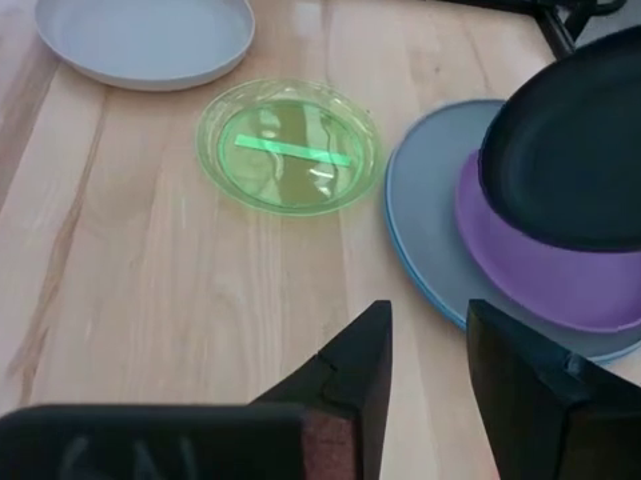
Tell me how far into the scene the small translucent green plate located at [290, 154] sits, measured from the camera. [cm] Answer in a sentence.
I'd say 37 centimeters.

Could you tell me the width of the small translucent green plate located at [290, 154], in cm? Tell me briefly.
Around 16 centimeters, I'd say.

Between the large grey plate located at [444, 138] and the small translucent green plate located at [290, 154], what's the distance, in cm? Answer in a sentence.
I get 14 centimeters.

